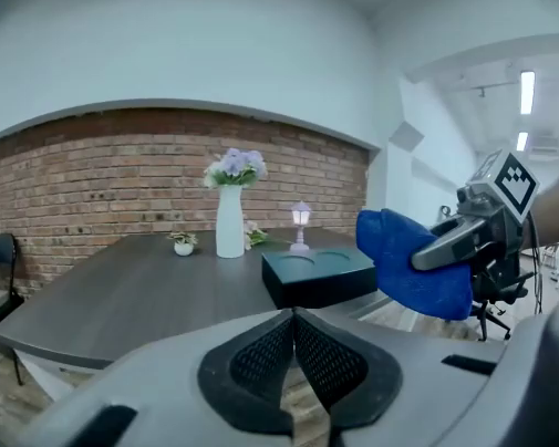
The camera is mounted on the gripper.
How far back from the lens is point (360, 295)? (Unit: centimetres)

Maybe 31.8 centimetres.

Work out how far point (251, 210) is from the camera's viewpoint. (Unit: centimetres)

98.7 centimetres.

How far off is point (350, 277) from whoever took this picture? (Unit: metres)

0.298 metres.

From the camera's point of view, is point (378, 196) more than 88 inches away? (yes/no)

No

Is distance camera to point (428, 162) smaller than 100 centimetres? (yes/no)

No

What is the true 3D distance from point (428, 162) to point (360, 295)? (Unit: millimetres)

Around 2269 millimetres, point to point.

